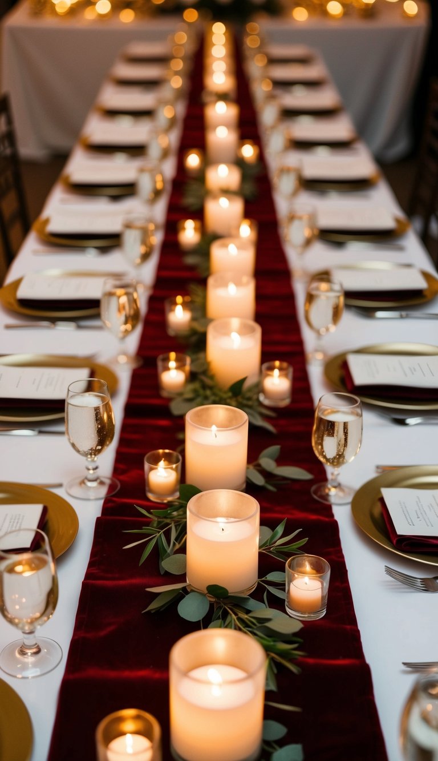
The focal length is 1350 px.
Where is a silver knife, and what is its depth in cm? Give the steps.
Pixel: (52, 326)
Edge pixels: (4, 325), (102, 326)
Size in the image = √((102 − 4)² + (326 − 325)²) = 98 px
Actual size ≈ 23.3 cm
Depth = focal length × actual size / size in the image = 1350 × 23.3 / 98 = 321.0 cm
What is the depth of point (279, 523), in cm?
246.9
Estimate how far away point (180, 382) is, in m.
2.895
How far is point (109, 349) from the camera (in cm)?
310.8
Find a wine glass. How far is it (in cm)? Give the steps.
Pixel: (90, 434)
Edge pixels: (86, 378), (93, 498)
Size in the image = √((93 − 86)² + (498 − 378)²) = 120 px
Actual size ≈ 22.2 cm
Depth = focal length × actual size / size in the image = 1350 × 22.2 / 120 = 249.8 cm
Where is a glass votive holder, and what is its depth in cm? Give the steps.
Pixel: (223, 540)
Edge pixels: (221, 488), (231, 594)
Size in the image = √((231 − 221)² + (594 − 488)²) = 106 px
Actual size ≈ 17.2 cm
Depth = focal length × actual size / size in the image = 1350 × 17.2 / 106 = 219.1 cm
